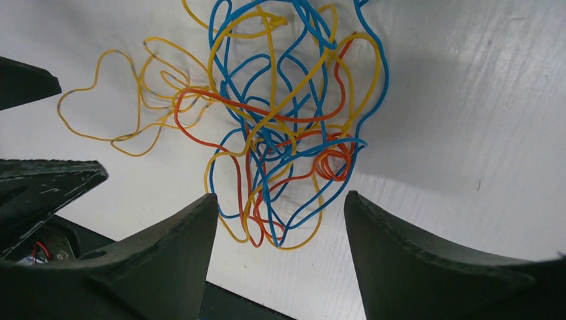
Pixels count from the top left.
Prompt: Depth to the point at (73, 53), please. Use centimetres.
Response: 22.2 cm.

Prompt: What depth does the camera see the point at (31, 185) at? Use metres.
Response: 0.132 m.

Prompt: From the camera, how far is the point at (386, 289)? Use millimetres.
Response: 89 mm.

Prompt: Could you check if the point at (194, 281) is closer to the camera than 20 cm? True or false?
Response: True.

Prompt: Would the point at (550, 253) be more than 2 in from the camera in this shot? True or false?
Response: True.

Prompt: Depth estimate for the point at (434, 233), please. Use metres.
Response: 0.172 m.

